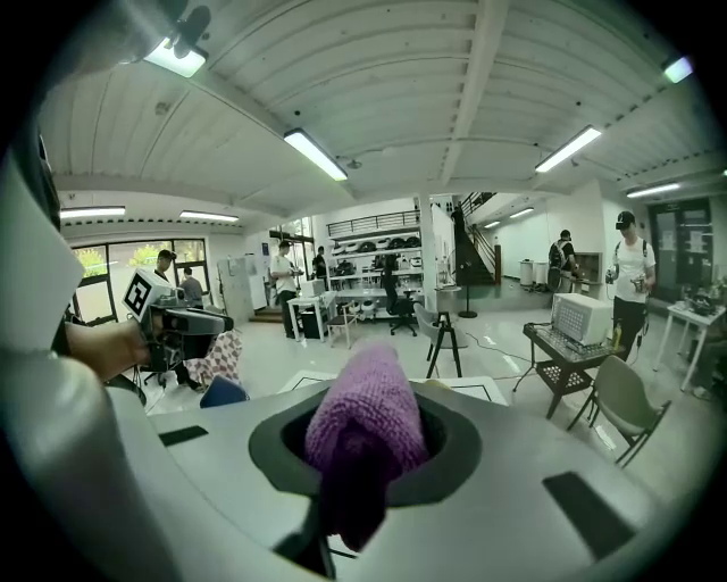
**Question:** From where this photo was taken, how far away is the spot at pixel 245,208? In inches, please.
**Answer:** 117 in.

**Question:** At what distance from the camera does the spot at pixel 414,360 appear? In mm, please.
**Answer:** 2182 mm.

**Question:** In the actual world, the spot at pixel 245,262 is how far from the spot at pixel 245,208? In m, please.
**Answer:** 2.16 m.

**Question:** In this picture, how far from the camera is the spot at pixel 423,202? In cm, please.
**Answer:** 341 cm.

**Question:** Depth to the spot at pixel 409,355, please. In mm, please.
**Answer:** 2335 mm.

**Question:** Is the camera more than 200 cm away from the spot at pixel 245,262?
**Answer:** Yes.

